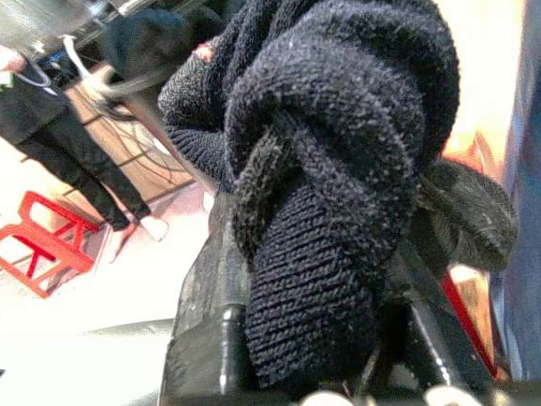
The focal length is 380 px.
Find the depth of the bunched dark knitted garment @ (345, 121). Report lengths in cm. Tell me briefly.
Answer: The distance between the lens and the bunched dark knitted garment @ (345, 121) is 5.3 cm.
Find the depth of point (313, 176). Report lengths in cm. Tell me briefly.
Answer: The distance between the lens and point (313, 176) is 5.5 cm.
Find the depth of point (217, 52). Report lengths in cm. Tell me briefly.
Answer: The distance between the lens and point (217, 52) is 7.6 cm.
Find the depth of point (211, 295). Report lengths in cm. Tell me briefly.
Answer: The distance between the lens and point (211, 295) is 6.3 cm.
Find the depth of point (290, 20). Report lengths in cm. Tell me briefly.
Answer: The distance between the lens and point (290, 20) is 6.5 cm.
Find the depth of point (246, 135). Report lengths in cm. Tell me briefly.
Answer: The distance between the lens and point (246, 135) is 6.0 cm.
